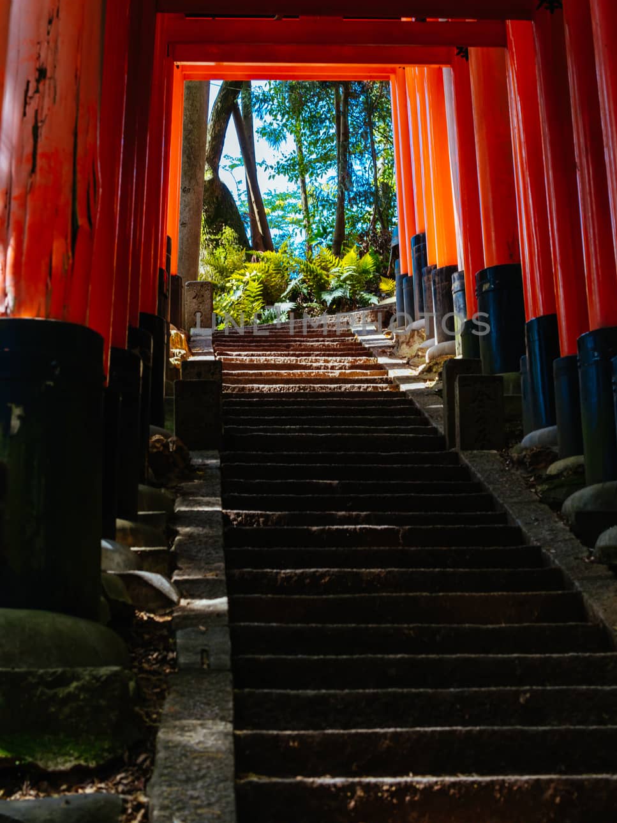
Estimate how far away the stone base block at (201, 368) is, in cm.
890.6
